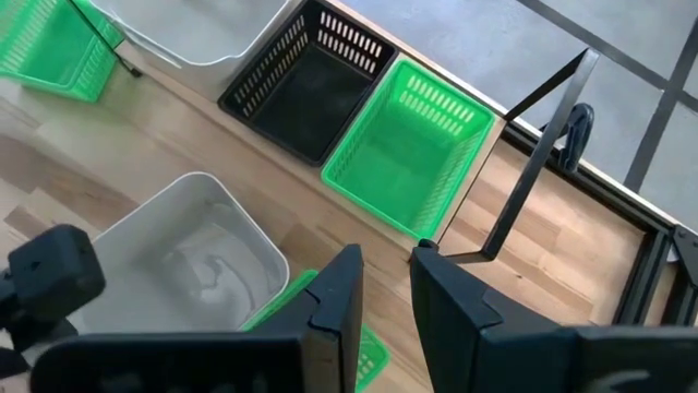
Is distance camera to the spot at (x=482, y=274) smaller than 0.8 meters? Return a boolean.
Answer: true
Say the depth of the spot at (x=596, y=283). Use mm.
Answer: about 432 millimeters
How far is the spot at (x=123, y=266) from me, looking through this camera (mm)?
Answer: about 373 millimeters
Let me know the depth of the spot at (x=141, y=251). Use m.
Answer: about 0.378 meters
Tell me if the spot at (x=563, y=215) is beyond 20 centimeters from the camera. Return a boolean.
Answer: true
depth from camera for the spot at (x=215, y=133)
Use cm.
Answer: about 42.7 centimeters
